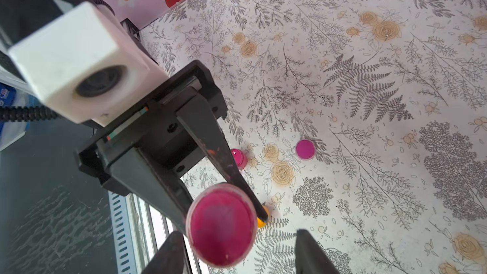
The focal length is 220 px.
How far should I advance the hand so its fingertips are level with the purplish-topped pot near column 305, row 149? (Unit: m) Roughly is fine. 0.25
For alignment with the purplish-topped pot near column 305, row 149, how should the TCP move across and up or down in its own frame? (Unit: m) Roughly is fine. right by 0.11 and down by 0.12
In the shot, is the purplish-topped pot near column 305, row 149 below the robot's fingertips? no
